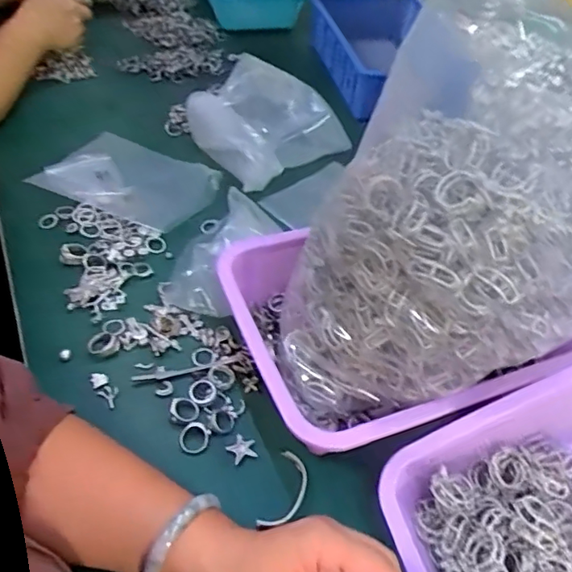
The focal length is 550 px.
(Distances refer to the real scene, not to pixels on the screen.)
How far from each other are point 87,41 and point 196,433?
2.125 feet

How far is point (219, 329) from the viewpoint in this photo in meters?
0.53

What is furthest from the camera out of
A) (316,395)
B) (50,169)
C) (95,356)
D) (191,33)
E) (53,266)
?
(191,33)

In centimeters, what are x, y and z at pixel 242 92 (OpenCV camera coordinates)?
(-5.4, -24.1, 68.6)

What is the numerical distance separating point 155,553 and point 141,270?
30.4cm

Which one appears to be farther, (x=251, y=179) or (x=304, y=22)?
(x=304, y=22)

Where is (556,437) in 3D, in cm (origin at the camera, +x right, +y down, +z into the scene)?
(21.1, 11.8, 43.1)

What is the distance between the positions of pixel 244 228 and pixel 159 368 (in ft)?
0.53

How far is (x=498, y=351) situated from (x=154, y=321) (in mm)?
318

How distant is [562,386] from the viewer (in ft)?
1.32

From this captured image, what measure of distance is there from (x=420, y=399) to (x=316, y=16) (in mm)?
765

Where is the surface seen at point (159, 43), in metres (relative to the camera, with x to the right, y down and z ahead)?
(-0.202, -0.389, 0.884)

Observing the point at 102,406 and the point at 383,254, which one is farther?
the point at 102,406

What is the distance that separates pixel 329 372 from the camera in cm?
43.9

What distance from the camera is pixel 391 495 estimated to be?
394mm

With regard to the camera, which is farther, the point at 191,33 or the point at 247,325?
the point at 191,33

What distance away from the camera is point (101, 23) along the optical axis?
0.89 metres

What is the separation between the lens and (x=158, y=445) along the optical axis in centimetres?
45.2

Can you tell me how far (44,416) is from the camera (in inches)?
15.15

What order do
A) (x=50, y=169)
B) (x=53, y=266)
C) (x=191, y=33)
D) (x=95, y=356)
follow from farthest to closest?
(x=191, y=33), (x=50, y=169), (x=53, y=266), (x=95, y=356)

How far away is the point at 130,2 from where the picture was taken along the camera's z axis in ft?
3.13

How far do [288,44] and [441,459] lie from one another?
2.669ft

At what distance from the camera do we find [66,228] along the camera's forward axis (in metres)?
0.60
